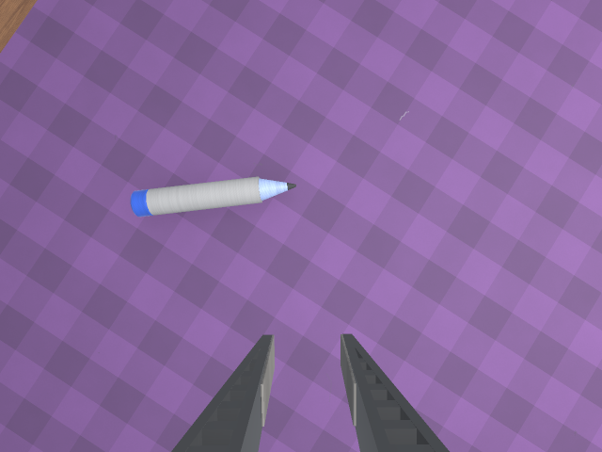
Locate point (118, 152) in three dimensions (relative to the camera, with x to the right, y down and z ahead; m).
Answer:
(-0.121, -0.049, 0.217)

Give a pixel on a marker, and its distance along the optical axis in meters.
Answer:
[205,196], 0.199 meters

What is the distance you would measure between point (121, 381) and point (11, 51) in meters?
0.231

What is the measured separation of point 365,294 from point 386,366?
49mm

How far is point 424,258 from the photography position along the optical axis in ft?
0.707

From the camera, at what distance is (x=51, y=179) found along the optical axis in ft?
0.707

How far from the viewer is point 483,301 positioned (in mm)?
215

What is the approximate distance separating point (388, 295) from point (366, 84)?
141 mm

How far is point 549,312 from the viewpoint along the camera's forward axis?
0.215 meters

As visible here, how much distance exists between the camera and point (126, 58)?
0.219 meters

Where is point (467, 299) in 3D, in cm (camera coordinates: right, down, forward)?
(11.0, 4.8, 21.5)

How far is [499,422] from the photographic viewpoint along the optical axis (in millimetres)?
212

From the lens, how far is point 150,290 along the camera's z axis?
213mm

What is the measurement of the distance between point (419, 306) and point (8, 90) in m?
0.307

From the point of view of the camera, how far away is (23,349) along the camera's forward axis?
211mm
